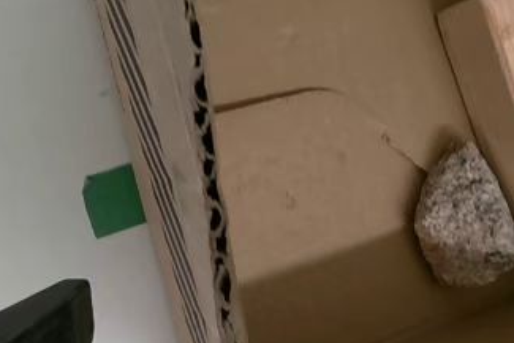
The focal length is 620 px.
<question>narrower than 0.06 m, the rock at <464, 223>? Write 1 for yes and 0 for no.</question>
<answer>1</answer>
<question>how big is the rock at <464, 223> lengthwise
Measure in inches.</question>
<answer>roughly 2.4 in</answer>
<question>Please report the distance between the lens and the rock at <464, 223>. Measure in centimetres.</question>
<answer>roughly 28.3 cm</answer>
